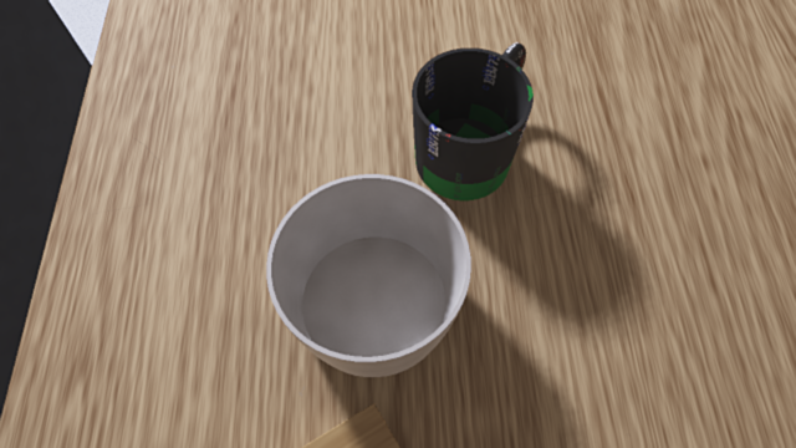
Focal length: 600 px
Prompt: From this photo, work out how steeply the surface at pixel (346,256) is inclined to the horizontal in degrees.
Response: ~0°.

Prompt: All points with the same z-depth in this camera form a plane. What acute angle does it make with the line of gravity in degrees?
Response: ~62°.

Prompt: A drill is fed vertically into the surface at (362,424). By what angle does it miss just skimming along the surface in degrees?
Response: ~90°.

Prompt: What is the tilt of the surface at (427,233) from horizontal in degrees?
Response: ~82°.

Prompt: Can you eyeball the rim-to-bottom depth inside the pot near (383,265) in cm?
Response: ~6.4 centimeters.

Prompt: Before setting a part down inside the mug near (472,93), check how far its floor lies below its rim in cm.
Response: ~6.7 centimeters.

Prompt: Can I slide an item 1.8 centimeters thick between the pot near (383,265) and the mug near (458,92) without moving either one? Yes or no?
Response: Yes.

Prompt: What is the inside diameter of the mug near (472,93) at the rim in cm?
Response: ~7.0 centimeters.

